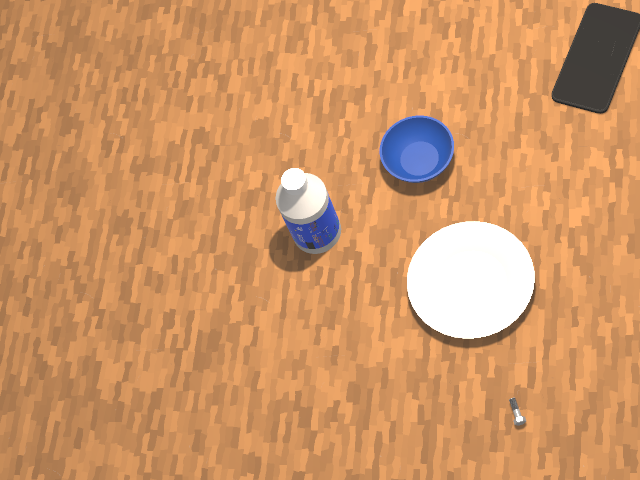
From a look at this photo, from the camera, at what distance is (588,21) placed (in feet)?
6.22

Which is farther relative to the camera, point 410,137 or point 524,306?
point 410,137

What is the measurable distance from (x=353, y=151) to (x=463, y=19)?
9.54 inches

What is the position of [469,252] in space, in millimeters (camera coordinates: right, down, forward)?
(187, 16, 1793)

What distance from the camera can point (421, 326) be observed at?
1.77 metres

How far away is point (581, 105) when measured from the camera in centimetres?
184.6

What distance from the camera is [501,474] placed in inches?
65.73

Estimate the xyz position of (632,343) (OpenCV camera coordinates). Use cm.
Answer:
(37.1, 12.3, 170.6)

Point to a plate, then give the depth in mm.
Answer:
[470,279], 1777 mm

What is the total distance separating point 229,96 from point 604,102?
50.4 centimetres

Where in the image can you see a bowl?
(417, 149)

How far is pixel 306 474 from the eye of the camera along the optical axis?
171.5 centimetres

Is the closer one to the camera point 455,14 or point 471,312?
point 471,312

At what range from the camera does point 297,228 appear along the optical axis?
177.4cm

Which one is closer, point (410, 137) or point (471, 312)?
point (471, 312)

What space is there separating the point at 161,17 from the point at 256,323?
0.50 m

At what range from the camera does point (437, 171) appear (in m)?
1.84

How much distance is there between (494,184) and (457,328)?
0.21m

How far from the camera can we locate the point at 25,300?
6.203 ft
